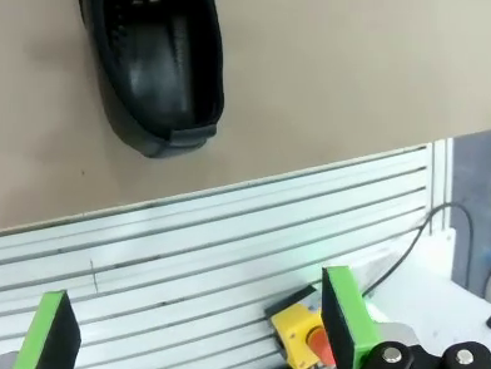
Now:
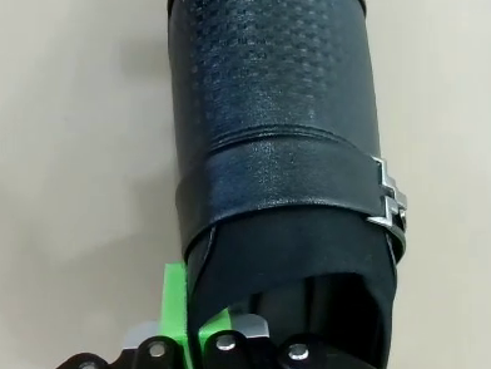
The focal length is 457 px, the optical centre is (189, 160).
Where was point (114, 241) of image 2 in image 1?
[32, 38]
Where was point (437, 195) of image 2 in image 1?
out of view
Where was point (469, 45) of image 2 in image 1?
out of view
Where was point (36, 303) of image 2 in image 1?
out of view
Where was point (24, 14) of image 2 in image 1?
out of view
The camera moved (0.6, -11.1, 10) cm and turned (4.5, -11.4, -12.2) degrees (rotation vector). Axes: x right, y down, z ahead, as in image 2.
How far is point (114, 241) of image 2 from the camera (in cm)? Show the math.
Match in image 1: (32, 38)
Lens distortion: too large to triangulate
Depth by eye ≈ 20.8 cm
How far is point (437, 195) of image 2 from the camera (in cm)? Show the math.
Match in image 1: out of view, so can't triangulate
Depth by eye ≈ 21.8 cm
